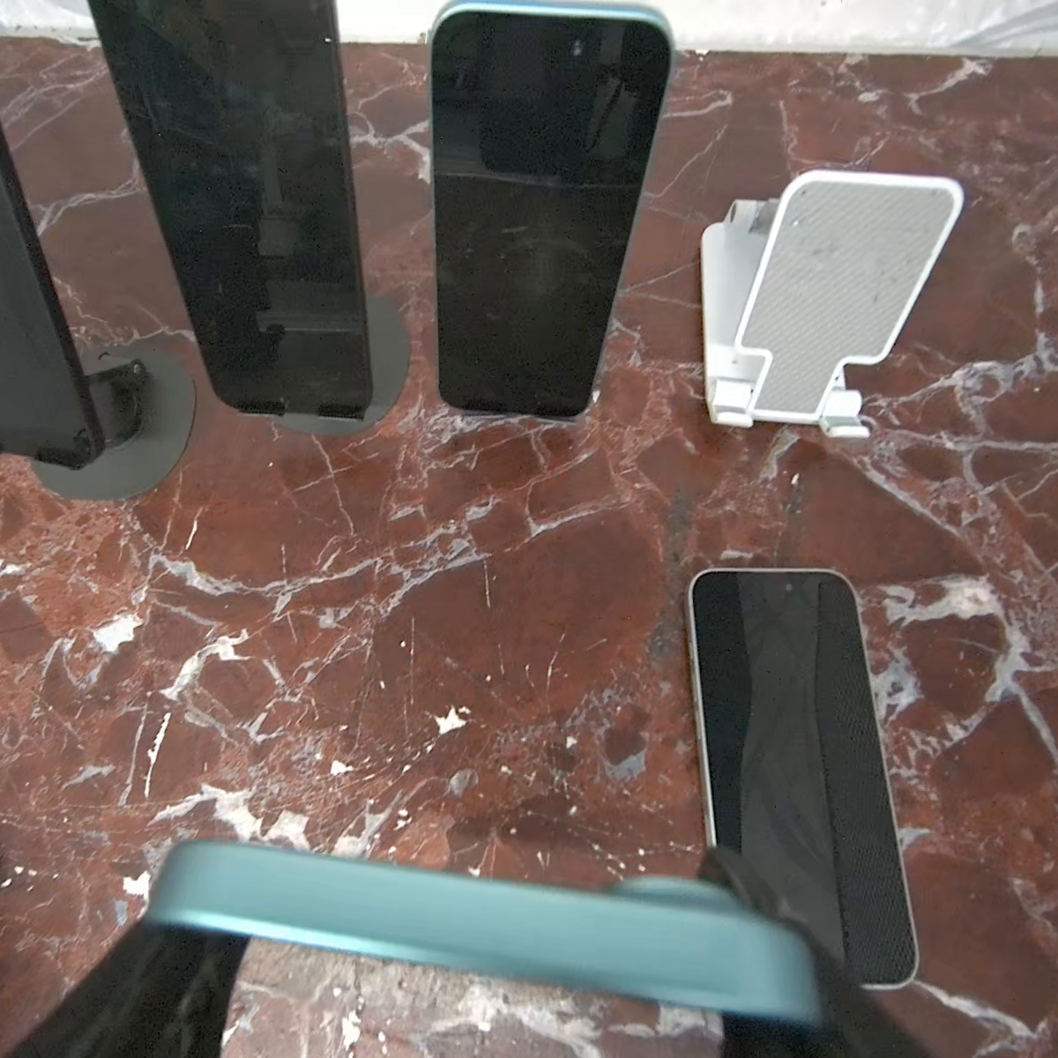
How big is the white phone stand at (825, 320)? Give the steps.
Physical span ≈ 10.3 cm
Edge pixels: (819, 425), (834, 171)
Apparent span = sqrt((834 - 819)^2 + (425 - 171)^2) = 254 px
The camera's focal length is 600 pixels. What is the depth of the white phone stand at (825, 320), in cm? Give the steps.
Depth = focal length * physical span / apparent span = 600 * 10.3 / 254 = 24.3 cm
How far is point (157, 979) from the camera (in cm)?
6.9
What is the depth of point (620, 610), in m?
0.27
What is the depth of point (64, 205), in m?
0.35
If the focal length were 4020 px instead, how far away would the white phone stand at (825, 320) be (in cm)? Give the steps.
Depth = focal length * physical span / apparent span = 4020 * 10.3 / 254 = 163.0 cm
